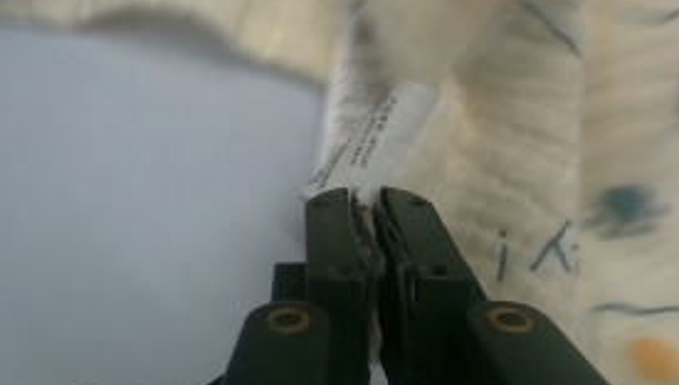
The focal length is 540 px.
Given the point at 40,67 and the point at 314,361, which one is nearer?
the point at 314,361

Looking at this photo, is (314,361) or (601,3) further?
(601,3)

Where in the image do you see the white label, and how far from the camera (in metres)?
(371, 139), 0.120 metres

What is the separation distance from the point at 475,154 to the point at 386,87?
29 mm

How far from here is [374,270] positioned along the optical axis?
9.0 centimetres

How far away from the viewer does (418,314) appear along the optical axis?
7.6 cm

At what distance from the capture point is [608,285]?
126 millimetres

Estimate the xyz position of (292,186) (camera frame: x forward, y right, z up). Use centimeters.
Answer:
(13.7, -1.2, 0.2)

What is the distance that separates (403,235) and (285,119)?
67 mm

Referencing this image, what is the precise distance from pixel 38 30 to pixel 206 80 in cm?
5.2

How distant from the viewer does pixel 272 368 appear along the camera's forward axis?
0.201 ft

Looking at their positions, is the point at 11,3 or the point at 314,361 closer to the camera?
the point at 314,361

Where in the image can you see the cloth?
(583, 129)

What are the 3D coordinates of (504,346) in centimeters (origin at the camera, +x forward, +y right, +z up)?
(6.6, 2.0, -1.9)

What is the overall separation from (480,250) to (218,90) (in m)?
0.082

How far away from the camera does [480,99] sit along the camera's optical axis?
0.137 m

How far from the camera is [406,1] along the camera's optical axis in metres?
0.143

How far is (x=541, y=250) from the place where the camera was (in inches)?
4.21

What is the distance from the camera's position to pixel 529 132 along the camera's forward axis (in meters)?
0.124
